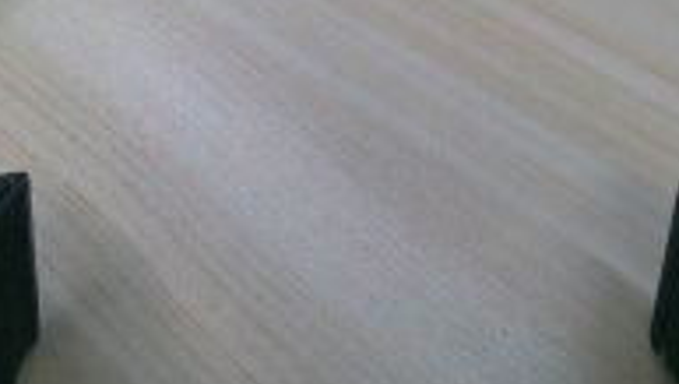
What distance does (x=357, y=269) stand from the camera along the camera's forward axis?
10.8cm

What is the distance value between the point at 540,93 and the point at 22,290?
8.3cm

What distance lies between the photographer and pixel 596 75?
12.6 cm

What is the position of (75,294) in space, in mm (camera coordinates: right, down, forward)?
(-36, 14, 103)

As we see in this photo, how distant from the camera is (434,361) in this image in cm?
10.4

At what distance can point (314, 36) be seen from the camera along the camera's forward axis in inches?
4.92

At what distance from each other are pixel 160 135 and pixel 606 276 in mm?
68

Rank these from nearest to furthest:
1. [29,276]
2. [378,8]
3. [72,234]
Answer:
[29,276], [72,234], [378,8]

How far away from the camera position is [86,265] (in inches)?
4.12

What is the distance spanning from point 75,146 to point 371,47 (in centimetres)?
4.9

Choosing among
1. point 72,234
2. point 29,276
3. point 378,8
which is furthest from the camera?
point 378,8

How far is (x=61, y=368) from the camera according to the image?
3.89 inches

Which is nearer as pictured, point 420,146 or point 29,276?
point 29,276

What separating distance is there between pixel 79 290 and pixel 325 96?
0.047 meters

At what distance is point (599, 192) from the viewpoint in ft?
0.384

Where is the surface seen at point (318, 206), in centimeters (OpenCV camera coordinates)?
(-0.3, 0.2, 11.2)

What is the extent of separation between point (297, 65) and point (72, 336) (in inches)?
2.11

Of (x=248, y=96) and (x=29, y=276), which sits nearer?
(x=29, y=276)

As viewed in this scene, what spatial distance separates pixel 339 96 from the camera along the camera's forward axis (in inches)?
4.73

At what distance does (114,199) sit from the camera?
10.9cm

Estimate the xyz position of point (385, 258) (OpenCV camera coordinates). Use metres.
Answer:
(0.006, 0.009, 0.109)

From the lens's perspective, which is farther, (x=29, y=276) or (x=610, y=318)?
(x=610, y=318)

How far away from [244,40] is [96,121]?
2.7 cm
